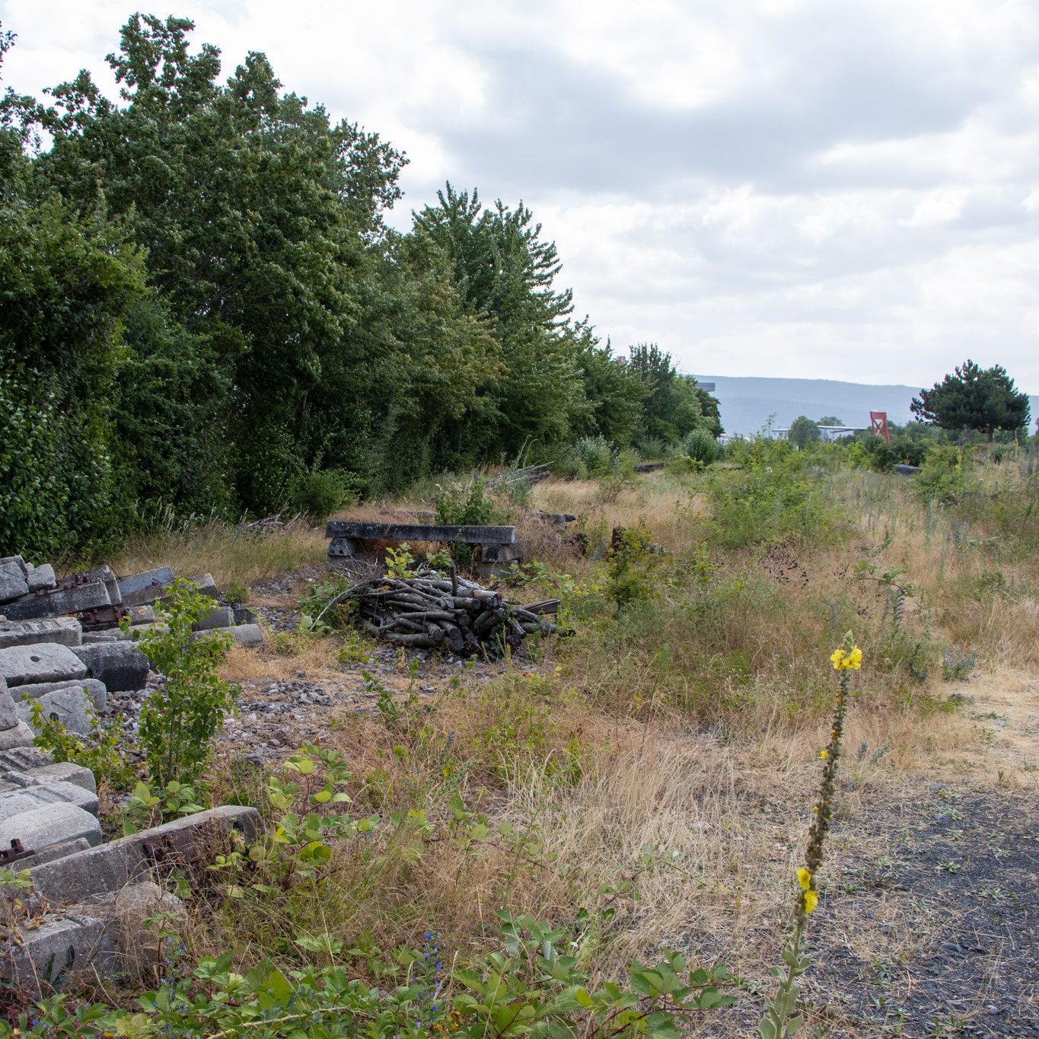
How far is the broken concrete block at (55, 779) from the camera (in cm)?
372.7
